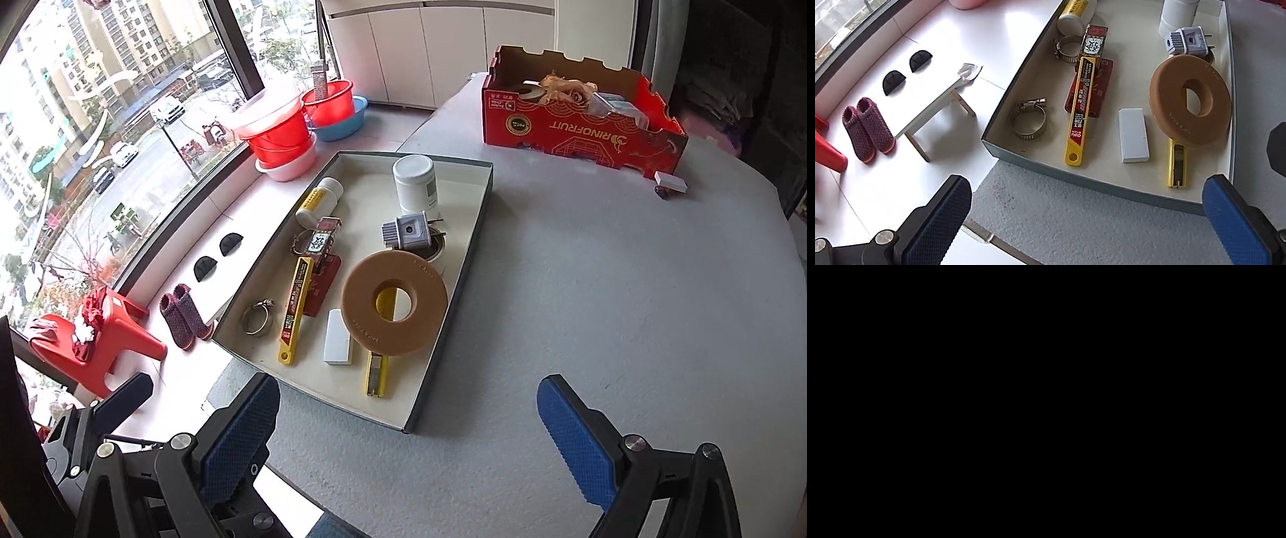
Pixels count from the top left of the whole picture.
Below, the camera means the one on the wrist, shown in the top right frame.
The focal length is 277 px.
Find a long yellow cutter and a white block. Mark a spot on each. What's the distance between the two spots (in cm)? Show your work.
Long yellow cutter: pixel (1081, 111), depth ≈ 24.4 cm
White block: pixel (1133, 136), depth ≈ 23.9 cm
Difference in the image plane ≈ 5.0 cm
Depth difference = 24.4 - 23.9 = 0.5 cm
Straight-line distance = sqrt(difference in the image plane^2 + depth difference^2) = sqrt(5.0^2 + 0.5^2) = 5.0 cm
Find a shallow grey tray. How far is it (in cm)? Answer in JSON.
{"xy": [999, 120], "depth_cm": 23.5}
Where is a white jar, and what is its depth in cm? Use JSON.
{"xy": [1179, 5], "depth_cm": 27.5}
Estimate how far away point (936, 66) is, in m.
0.79
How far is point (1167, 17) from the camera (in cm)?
29.7
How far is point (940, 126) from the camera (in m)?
0.88
